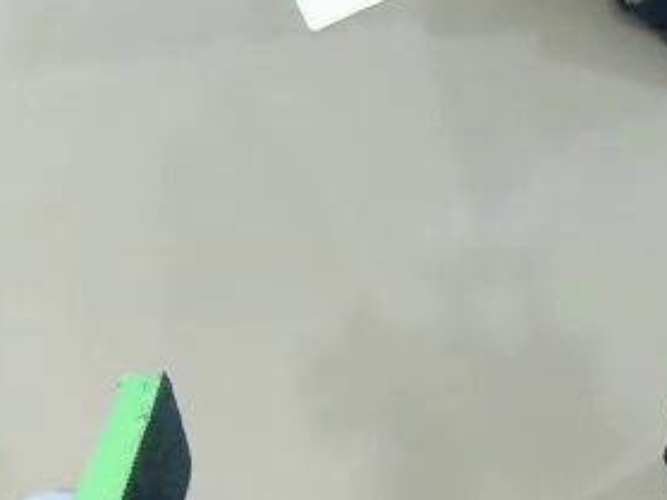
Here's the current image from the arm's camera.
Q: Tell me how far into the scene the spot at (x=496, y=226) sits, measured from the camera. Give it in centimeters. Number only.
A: 52.3
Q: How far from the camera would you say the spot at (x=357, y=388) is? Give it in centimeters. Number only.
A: 52.2
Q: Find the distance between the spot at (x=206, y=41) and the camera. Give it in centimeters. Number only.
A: 55.9
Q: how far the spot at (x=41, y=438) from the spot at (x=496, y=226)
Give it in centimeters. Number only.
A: 32.4
